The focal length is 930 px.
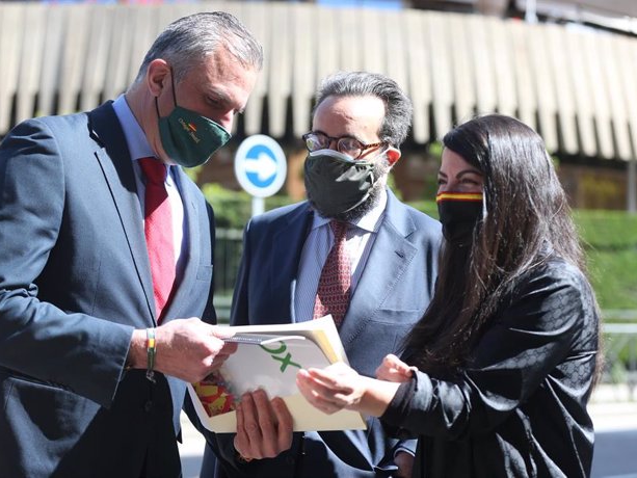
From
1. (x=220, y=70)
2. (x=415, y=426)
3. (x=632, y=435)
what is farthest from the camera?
(x=632, y=435)

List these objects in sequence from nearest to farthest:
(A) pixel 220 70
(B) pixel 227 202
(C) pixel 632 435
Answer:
(A) pixel 220 70, (C) pixel 632 435, (B) pixel 227 202

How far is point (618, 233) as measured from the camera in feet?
53.1

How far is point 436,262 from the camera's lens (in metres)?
3.31

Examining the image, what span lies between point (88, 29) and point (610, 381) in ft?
40.6

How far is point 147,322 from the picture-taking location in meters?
2.72

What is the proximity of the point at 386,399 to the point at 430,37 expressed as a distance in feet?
58.0

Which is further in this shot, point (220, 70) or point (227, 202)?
point (227, 202)

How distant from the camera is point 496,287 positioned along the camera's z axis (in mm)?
2501

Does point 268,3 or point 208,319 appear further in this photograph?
point 268,3

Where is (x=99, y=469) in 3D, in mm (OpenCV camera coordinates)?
(-639, 670, 2692)

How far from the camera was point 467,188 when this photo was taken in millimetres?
2625

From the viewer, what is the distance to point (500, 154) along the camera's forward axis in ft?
8.37

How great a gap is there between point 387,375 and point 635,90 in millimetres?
20002

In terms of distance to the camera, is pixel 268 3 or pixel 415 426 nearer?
pixel 415 426

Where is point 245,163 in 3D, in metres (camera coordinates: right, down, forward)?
(-0.84, -0.87, 10.68)

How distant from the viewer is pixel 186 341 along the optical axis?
8.11 ft

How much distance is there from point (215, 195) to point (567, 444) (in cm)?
1236

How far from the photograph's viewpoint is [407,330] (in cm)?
315

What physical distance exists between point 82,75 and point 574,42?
34.5 feet

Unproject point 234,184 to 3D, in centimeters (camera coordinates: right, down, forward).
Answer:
(-188, -122, 2065)

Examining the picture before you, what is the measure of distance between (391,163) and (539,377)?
133 cm

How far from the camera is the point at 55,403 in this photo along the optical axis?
265 cm
